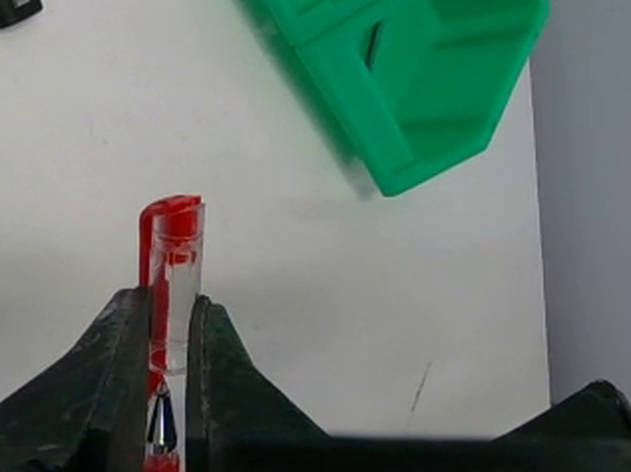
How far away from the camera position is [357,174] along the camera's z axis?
51.8cm

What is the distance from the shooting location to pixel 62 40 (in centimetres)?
33.6

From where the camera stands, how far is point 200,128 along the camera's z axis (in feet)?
1.326

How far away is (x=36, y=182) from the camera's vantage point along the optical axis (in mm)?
324

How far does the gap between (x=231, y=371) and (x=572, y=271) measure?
72.1 centimetres

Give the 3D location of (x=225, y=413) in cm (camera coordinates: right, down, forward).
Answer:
(-1.0, 2.0, 8.8)

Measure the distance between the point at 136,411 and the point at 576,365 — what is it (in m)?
0.739

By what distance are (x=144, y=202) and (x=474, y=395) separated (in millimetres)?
366

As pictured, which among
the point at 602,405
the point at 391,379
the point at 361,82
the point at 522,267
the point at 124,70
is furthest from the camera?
the point at 522,267

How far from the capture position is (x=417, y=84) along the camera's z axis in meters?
0.557

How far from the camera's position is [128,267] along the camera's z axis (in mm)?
363

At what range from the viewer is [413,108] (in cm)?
53.9

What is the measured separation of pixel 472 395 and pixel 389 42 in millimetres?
282

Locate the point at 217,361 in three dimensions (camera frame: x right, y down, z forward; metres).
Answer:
(-0.013, 0.017, 0.106)

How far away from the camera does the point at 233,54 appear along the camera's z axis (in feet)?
1.402

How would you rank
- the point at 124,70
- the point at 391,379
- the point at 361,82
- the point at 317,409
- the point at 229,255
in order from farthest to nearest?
1. the point at 391,379
2. the point at 317,409
3. the point at 361,82
4. the point at 229,255
5. the point at 124,70

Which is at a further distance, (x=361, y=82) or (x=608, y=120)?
(x=608, y=120)

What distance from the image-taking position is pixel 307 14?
0.421 meters

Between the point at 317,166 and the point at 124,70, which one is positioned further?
the point at 317,166

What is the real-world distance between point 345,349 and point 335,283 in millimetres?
43

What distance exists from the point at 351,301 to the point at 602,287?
1.147ft

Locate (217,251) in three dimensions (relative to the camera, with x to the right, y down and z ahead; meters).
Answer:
(-0.052, 0.008, 0.412)

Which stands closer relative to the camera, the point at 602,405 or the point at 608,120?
the point at 602,405
